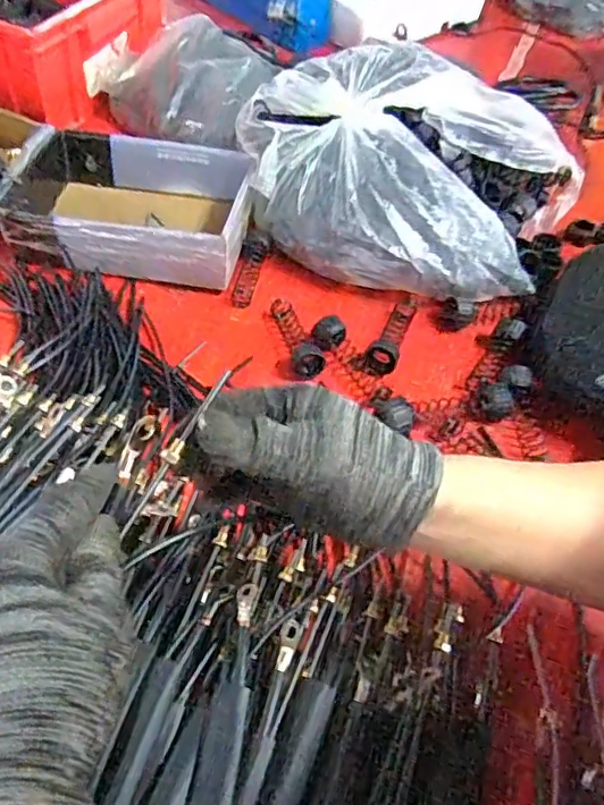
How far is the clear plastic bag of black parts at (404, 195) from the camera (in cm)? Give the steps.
Edges: (251, 175), (583, 175)
Actual size: about 37.2 cm
Size in pixels = 583 - 251 = 332 px
Focal length: about 630 px
Depth = focal length * actual size / size in pixels = 630 * 37.2 / 332 = 70.6 cm
